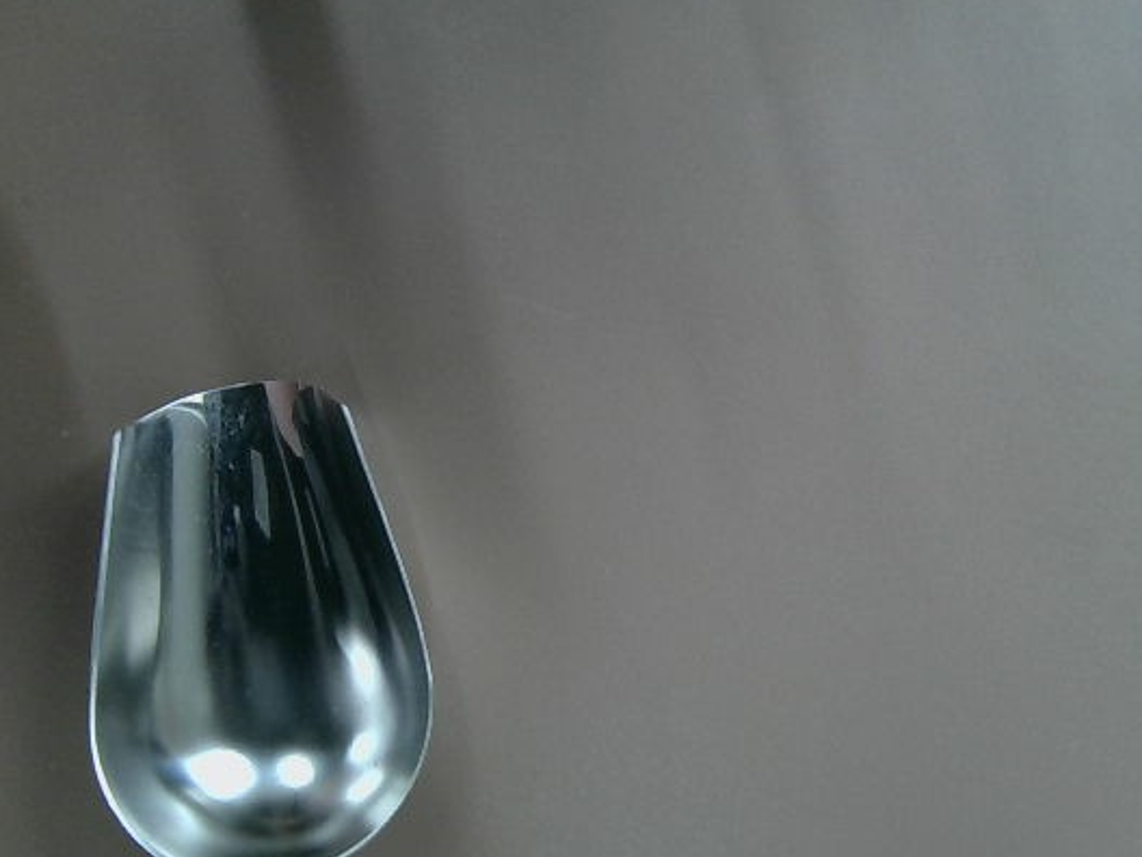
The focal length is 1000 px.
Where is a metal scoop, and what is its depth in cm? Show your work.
Position in the image: (262, 667)
Edge pixels: (91, 706), (429, 706)
Size in pixels = 429 − 91 = 338 px
Actual size ≈ 9.7 cm
Depth = focal length × actual size ÷ size in pixels = 1000 × 9.7 ÷ 338 = 28.7 cm
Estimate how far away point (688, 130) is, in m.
0.328
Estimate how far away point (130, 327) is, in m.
0.320
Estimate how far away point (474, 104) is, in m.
0.323
